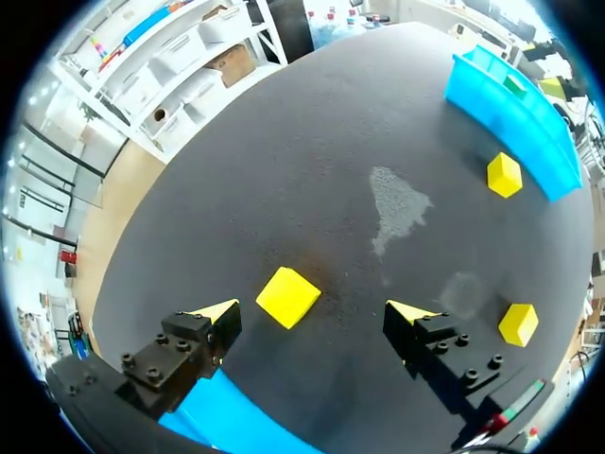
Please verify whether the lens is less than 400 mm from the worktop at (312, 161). Yes.
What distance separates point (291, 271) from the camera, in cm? 13.7 cm.
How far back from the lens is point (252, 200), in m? 0.175 m.
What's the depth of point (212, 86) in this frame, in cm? 87.2 cm.
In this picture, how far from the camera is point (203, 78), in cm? 84.7 cm.
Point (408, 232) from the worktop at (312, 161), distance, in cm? 10.5 cm.
